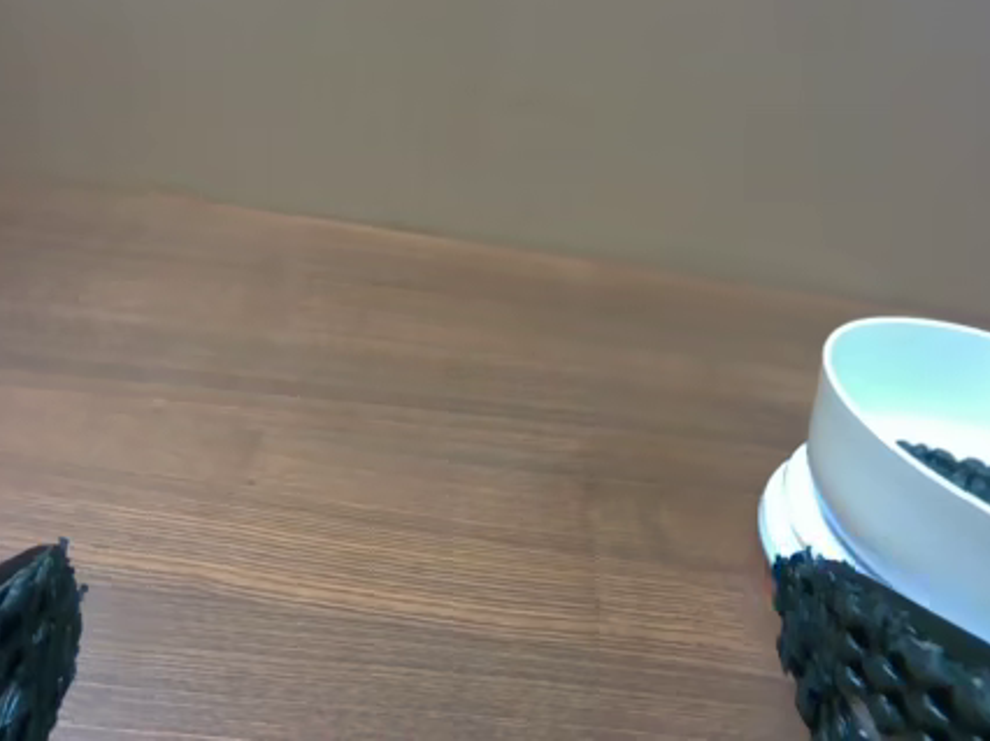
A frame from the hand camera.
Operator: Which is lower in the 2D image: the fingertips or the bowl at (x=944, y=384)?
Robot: the fingertips
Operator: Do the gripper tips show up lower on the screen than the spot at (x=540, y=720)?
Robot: no
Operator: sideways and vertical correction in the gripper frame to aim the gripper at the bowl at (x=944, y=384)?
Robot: right: 244 millimetres, down: 115 millimetres
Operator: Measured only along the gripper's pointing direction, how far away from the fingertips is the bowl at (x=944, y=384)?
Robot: around 247 millimetres
